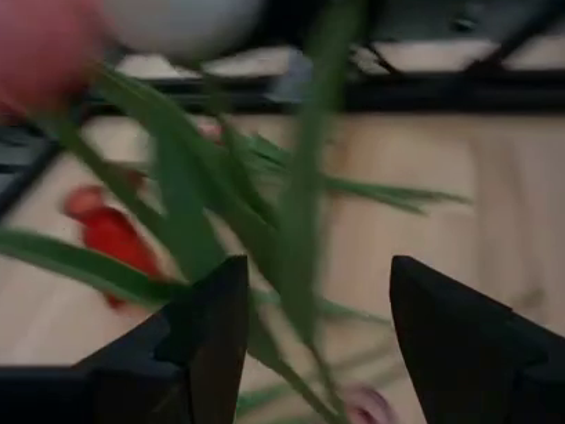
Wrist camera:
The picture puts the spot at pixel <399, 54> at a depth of 626 mm.
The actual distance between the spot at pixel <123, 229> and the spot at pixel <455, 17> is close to 2408 mm.
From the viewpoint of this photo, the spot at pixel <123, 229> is 385 mm away.
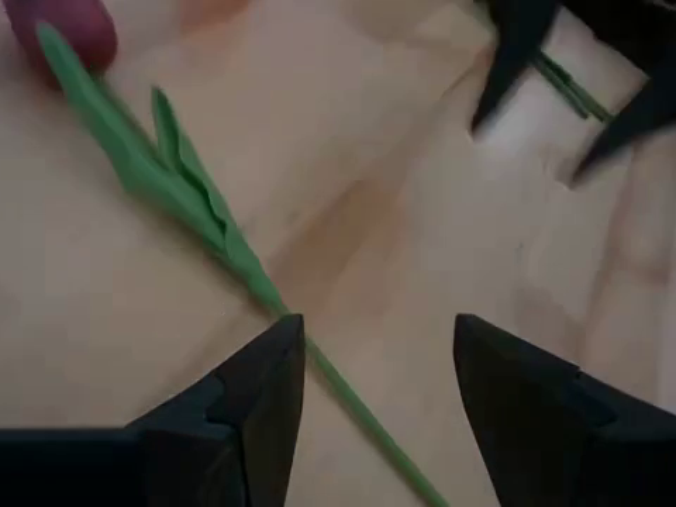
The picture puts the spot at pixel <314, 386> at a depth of 169 mm.
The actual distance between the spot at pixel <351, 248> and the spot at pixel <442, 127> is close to 116 mm.
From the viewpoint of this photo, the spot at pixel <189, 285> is 169 mm away.
